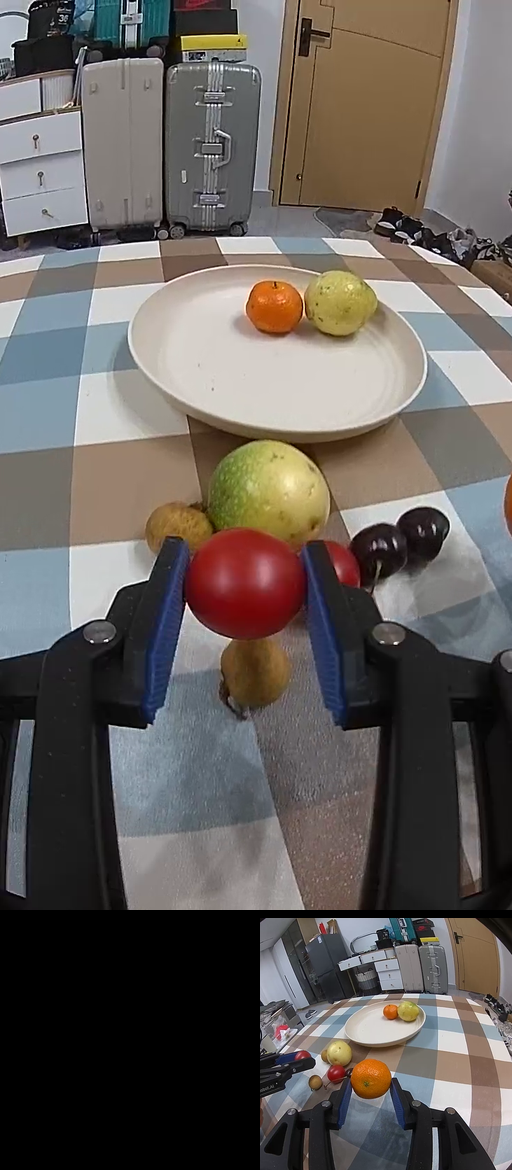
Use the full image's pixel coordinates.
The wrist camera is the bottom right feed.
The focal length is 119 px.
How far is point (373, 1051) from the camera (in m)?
0.260
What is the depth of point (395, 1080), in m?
0.116
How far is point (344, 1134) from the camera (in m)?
0.145
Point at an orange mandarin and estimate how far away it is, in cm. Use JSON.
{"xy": [371, 1078], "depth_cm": 11.0}
